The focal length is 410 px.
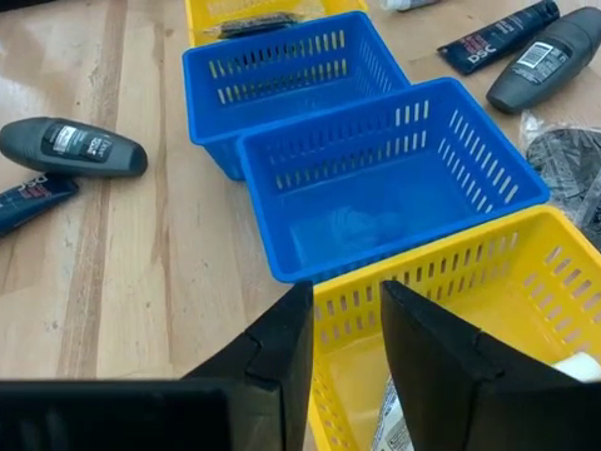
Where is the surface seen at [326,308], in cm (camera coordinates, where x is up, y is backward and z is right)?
(-4.2, -20.2, 1.3)

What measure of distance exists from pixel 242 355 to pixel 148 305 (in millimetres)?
221

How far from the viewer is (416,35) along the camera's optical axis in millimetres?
405

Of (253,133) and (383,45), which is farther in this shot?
(383,45)

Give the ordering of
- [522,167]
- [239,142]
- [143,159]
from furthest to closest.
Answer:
1. [143,159]
2. [239,142]
3. [522,167]

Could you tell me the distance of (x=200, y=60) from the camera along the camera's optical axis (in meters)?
0.329

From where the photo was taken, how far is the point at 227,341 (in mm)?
243

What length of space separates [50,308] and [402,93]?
27.4cm

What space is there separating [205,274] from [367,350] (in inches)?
4.60

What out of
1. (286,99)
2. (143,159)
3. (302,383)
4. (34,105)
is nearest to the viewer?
(302,383)

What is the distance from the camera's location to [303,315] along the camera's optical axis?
0.270 feet

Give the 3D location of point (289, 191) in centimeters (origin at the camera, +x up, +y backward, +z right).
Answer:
(2.5, -29.9, -0.8)

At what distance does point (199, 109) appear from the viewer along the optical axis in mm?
301

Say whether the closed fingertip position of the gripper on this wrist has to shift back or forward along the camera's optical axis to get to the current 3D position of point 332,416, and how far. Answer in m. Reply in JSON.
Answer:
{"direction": "forward", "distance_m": 0.078}

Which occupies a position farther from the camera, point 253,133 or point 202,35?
point 202,35

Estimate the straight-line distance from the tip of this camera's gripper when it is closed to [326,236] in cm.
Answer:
16.8

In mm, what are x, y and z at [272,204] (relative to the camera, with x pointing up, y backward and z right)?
(14, -275, -19)

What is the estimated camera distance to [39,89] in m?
0.429

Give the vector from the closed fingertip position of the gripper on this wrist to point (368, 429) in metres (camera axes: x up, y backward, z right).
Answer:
(-0.085, -0.096, 0.023)

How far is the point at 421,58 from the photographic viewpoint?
1.253 feet

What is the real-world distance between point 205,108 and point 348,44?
0.133 m

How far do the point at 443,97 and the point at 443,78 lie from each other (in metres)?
0.012

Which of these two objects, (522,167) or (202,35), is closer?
(522,167)

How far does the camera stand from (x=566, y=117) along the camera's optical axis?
0.315m

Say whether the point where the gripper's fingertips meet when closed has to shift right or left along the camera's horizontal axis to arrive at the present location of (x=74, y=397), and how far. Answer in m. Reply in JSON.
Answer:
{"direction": "left", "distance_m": 0.032}

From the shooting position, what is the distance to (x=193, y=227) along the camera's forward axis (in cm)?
29.7

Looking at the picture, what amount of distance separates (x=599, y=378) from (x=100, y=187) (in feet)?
1.162
